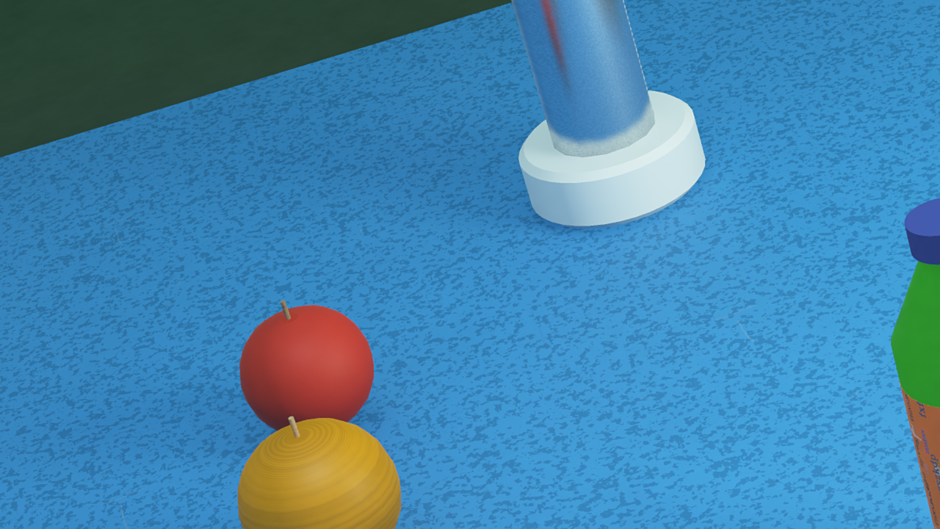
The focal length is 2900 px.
Question: the depth at the surface at <244, 333>? (in m)
Answer: 1.58 meters.

Question: Give the 3D distance separating the surface at <681, 270> and the surface at <821, 521>. (in m)
Answer: Best guess: 0.26 meters.

Question: please estimate depth for the surface at <892, 438>
(in m)
Answer: That's 1.32 meters.

Question: Distance of the surface at <681, 270> from the lens? (in m)
Answer: Depth: 1.51 meters.

